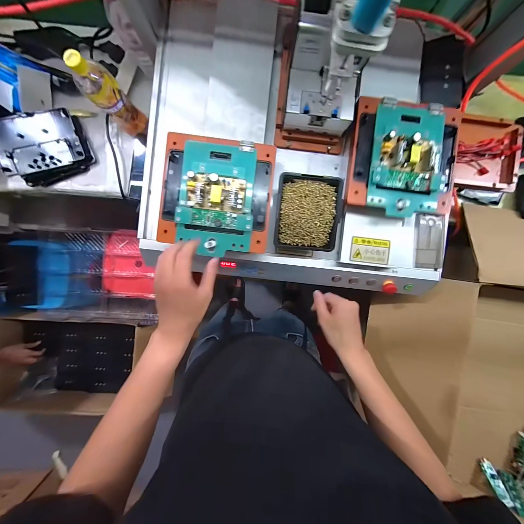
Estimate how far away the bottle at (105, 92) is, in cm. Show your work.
Opposite edges: (63, 53), (146, 130)
Actual size ≈ 24.9 cm
Size in the image = √((146 - 63)² + (130 - 53)²) = 113 px
Focal length ≈ 230 px
Depth = focal length · actual size / size in the image = 230 · 24.9 / 113 = 50.7 cm
